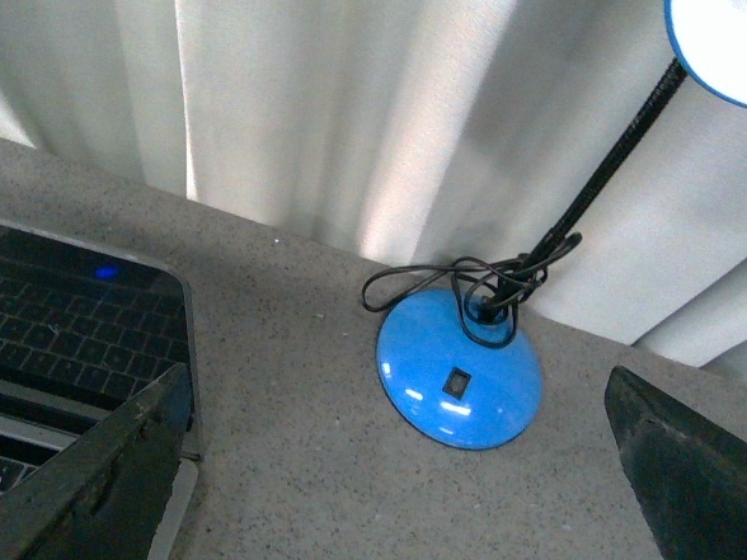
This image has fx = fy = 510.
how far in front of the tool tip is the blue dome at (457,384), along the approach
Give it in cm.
~20.4cm
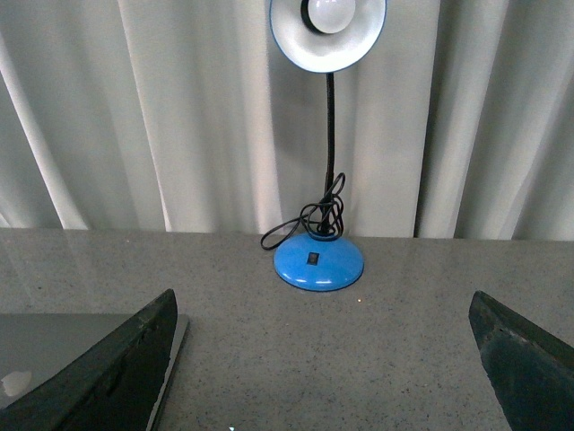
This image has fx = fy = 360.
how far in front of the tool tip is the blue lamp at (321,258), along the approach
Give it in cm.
~35.2cm
